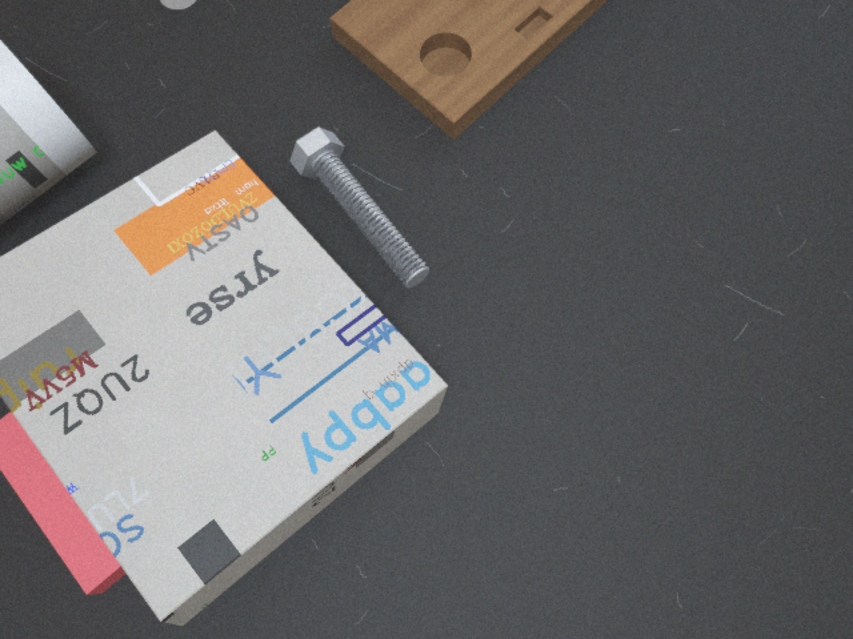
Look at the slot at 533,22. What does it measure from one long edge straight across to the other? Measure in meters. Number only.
0.007
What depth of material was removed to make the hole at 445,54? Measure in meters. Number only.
0.010
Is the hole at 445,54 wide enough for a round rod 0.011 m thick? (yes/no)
yes
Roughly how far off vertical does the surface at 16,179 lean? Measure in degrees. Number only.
8
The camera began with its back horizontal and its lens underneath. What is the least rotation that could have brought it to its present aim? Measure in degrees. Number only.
18
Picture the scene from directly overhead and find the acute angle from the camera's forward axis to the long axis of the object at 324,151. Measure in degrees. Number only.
33
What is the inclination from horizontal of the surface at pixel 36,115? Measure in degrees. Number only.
52
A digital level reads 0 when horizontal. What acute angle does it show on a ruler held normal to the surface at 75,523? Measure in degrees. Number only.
90
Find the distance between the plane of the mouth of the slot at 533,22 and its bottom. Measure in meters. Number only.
0.005
